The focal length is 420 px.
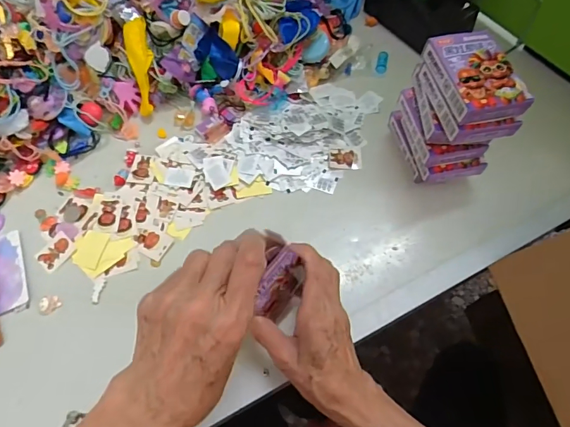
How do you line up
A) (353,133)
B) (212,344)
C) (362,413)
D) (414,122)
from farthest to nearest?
(353,133) > (414,122) > (362,413) > (212,344)

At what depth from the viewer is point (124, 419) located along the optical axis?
24.7cm

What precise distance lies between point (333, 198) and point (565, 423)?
2.443 ft

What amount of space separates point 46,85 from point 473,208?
520 mm

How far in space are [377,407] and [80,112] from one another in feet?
1.496

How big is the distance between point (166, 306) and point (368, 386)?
19.6 cm

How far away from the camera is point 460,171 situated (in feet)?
1.506

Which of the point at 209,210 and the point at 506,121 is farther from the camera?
the point at 209,210

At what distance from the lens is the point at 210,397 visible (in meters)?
0.252

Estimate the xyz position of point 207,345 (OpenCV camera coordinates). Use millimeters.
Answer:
(-45, 77, 245)

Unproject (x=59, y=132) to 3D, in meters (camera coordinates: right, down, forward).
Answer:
(-0.272, -0.098, 0.508)

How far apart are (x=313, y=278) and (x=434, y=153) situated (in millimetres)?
191

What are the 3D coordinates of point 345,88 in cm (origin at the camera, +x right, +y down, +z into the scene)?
(8.0, -16.5, 55.5)

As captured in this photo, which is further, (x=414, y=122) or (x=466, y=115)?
(x=414, y=122)

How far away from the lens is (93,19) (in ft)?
1.604

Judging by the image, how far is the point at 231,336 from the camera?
0.248 meters

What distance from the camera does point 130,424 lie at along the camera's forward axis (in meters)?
0.246

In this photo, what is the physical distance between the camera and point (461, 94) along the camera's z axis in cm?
37.3

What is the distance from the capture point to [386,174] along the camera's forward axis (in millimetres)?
501

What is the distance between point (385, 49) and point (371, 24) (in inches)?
2.30

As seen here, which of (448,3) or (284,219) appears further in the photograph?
(448,3)

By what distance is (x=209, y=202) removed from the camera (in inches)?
19.09

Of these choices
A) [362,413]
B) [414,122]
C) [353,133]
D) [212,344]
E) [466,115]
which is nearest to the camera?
[212,344]
